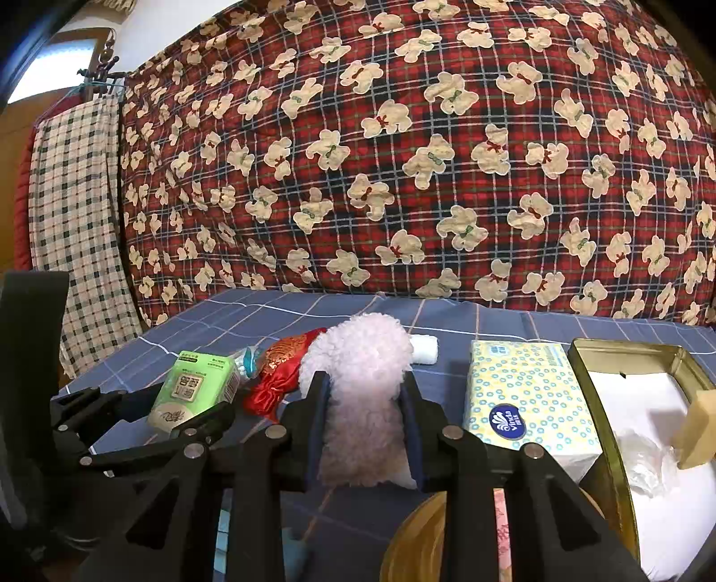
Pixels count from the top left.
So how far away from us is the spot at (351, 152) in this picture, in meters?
about 0.368 meters
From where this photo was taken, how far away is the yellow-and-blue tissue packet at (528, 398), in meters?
about 0.152 meters
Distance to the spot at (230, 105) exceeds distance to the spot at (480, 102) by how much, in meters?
about 0.113 meters
